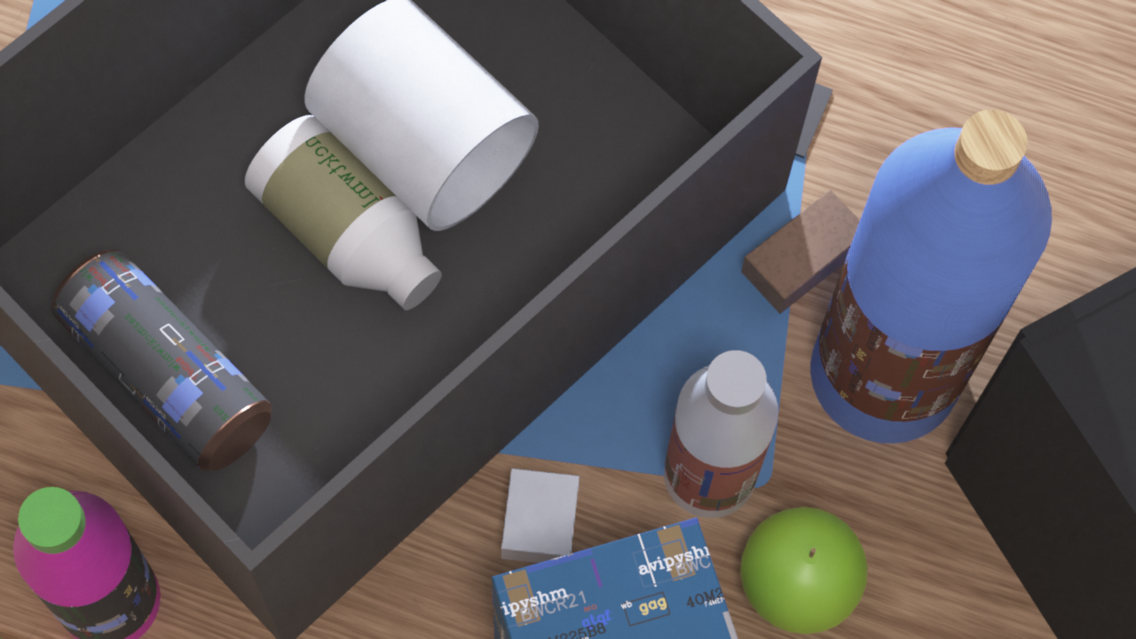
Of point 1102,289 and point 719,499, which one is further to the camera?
point 719,499

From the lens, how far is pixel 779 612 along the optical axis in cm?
118.1

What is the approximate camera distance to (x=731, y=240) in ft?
4.287

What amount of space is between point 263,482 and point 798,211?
13.93 inches

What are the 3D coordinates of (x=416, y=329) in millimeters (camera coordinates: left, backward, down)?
(88, -1279, 6)

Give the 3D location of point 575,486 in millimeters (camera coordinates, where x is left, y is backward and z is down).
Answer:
(-4, -1227, 93)

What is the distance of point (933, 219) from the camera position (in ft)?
3.368

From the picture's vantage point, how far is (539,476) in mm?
1229

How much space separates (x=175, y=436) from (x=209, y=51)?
243mm

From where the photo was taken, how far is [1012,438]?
1144 millimetres

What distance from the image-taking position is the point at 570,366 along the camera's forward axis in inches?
48.69

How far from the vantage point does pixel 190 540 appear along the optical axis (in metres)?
1.199

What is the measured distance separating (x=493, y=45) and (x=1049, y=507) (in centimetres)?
44.6

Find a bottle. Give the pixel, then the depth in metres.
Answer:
(720, 436), 1.128 metres

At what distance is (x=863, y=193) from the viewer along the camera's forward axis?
1.320 meters

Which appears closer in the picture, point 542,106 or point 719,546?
point 719,546

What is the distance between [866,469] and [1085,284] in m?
0.178
